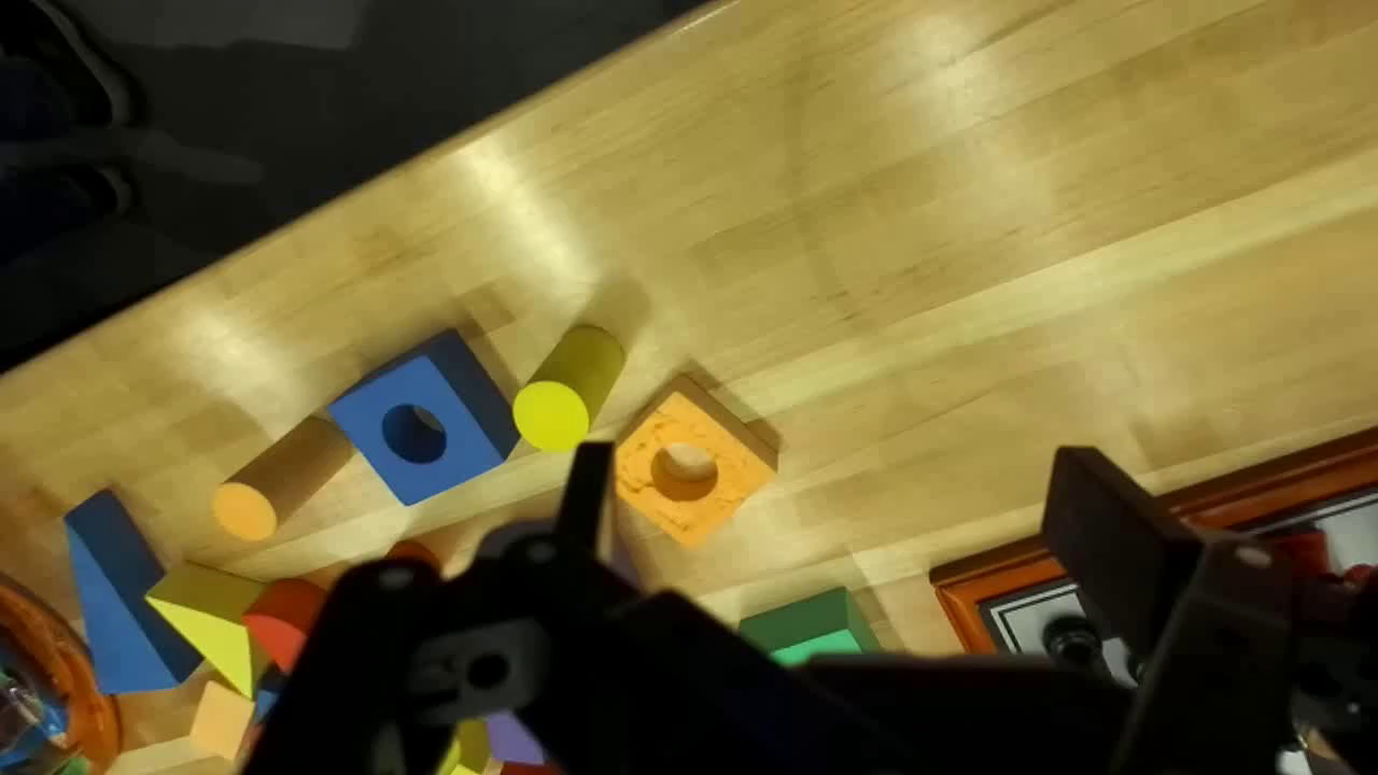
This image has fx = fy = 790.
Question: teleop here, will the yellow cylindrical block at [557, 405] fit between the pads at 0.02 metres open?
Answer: nope

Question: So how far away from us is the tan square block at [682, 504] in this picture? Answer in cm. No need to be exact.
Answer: roughly 45 centimetres

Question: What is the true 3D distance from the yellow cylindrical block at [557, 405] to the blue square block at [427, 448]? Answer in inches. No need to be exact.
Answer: roughly 5 inches

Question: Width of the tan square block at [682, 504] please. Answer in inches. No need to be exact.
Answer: roughly 3 inches

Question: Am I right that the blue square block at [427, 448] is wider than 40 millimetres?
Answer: yep

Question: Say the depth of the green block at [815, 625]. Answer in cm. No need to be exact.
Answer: roughly 47 centimetres

